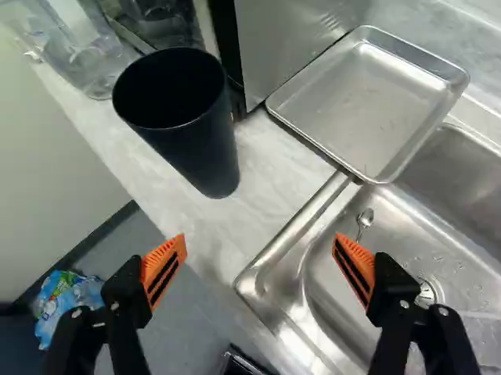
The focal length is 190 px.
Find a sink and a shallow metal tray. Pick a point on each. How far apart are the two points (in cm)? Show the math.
Sink: at (291, 229), depth ≈ 26.7 cm
Shallow metal tray: at (364, 98), depth ≈ 34.6 cm
Difference across the image ≈ 27.6 cm
Depth difference = 34.6 - 26.7 = 7.9 cm
Straight-line distance = √(difference across the image² + depth difference²) = √(27.6² + 7.9²) = 28.7 cm
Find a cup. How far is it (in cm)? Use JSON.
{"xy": [205, 152], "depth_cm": 16.8}
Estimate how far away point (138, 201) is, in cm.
29.6
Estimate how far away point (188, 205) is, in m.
0.29
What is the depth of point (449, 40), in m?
0.33
